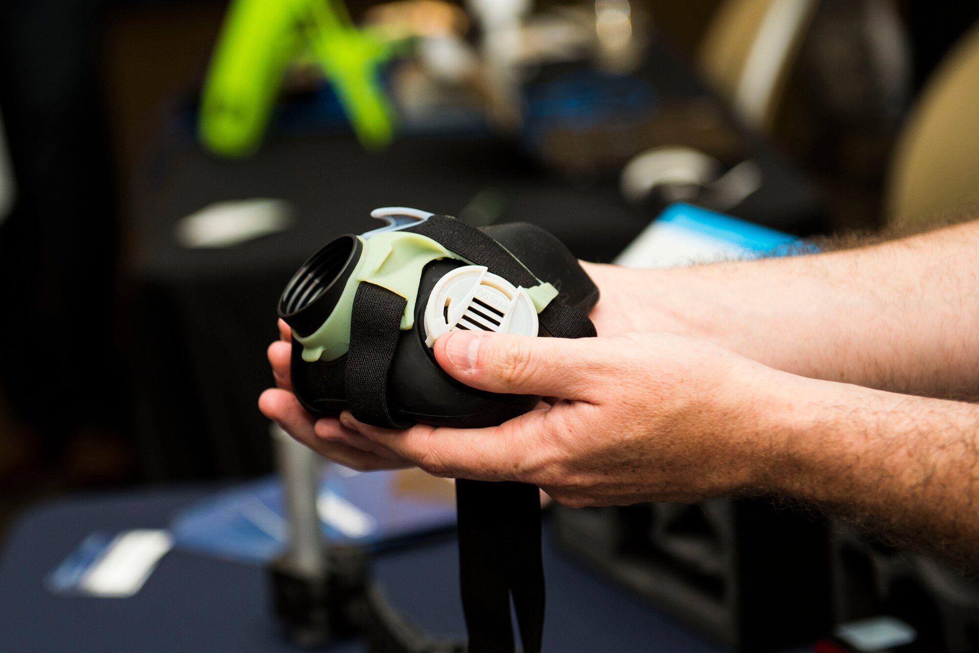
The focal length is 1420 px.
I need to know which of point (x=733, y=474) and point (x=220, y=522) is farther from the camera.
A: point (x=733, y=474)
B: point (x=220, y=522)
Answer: B
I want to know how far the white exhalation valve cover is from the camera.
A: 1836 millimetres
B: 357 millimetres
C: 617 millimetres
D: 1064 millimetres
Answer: C
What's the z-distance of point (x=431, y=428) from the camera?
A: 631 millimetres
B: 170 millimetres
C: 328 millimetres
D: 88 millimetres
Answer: A
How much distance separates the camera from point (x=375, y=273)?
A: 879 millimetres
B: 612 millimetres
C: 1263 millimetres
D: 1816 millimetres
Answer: B
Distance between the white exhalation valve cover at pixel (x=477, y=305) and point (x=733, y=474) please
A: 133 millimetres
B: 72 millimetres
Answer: A
